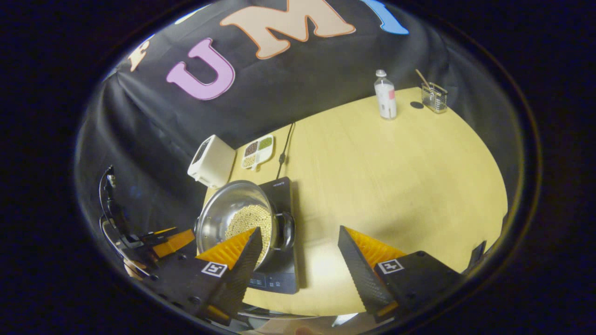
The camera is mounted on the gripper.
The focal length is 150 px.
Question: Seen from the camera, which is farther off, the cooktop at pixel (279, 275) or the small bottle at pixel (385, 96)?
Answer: small bottle

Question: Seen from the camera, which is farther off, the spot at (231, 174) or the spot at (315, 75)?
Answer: spot at (231, 174)

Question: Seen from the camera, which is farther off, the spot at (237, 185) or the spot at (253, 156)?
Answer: spot at (253, 156)

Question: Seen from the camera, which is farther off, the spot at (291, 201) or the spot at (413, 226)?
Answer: spot at (291, 201)

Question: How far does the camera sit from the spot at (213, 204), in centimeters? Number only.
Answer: 37.7

